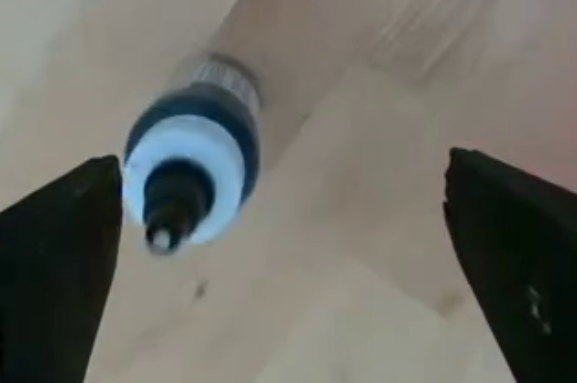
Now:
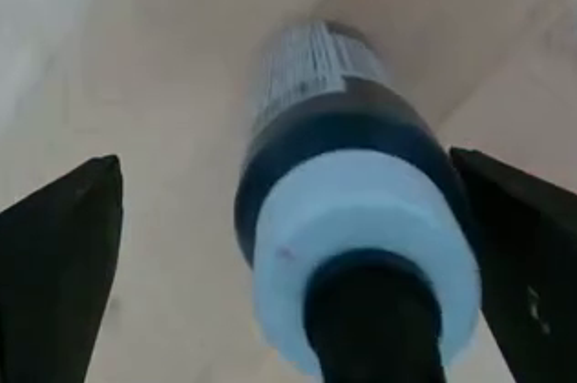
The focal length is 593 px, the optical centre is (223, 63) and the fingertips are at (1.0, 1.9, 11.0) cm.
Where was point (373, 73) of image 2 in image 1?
[241, 89]
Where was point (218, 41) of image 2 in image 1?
[140, 72]
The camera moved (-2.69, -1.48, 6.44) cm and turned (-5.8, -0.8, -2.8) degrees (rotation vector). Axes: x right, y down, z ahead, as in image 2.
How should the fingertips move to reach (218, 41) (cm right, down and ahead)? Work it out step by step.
Match in image 1: (140, 72)
Lens distortion: small
Without the rotation = (140, 72) rotated by (5.8, 0.8, 2.8) degrees = (149, 8)
Parallax in x = 149 − 218 = -69 px
Pixels from centre = 149 − 223 = -74 px
Depth = (focal length × move right − pixels from centre × move ahead) / parallax = (593 × (-2.69) − (-74) × 6.44) / (-69) = (-1595.17 − (-476.56)) / (-69) = -1118.61 / (-69) = 16.2 cm
Right of the camera = (x − centre x) × depth / focal length = (218 − 223) × 16.2 / 593 = -0.1 cm
Down from the camera = (y − centre y) × depth / focal length = (41 − 63) × 16.2 / 593 = -0.6 cm
Offset = (right, down, depth) − fingertips = (-0.1, -0.6, 16.2) − (1.0, 1.9, 11.0) = (-1.1, -2.5, 5.2) cm
Between the fingers? no
